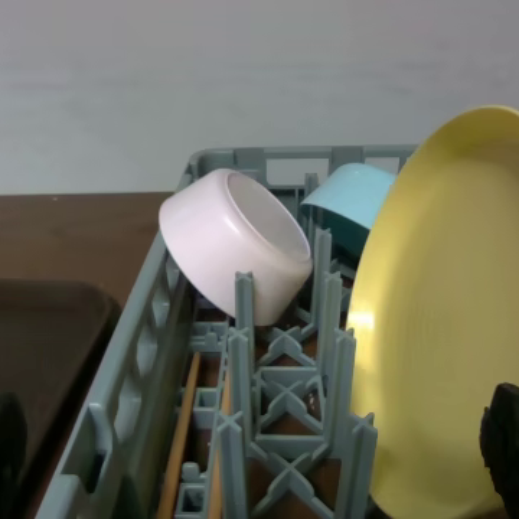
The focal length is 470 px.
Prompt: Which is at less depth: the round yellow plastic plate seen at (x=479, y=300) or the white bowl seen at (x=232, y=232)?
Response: the round yellow plastic plate

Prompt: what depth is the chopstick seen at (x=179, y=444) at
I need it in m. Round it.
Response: The depth is 0.26 m.

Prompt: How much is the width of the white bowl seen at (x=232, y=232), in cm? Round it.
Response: Around 10 cm across.

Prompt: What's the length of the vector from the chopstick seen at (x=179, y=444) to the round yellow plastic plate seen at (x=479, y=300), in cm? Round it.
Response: Estimated: 18 cm.

